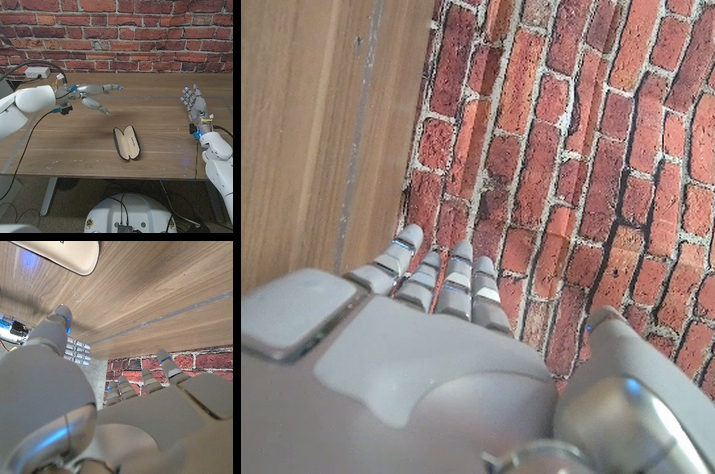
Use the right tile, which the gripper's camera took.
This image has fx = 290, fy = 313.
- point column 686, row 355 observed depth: 62.0 centimetres.
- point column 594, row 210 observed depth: 58.4 centimetres.
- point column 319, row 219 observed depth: 24.2 centimetres.
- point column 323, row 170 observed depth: 23.4 centimetres.
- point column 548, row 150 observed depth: 57.7 centimetres.
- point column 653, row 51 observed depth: 59.4 centimetres.
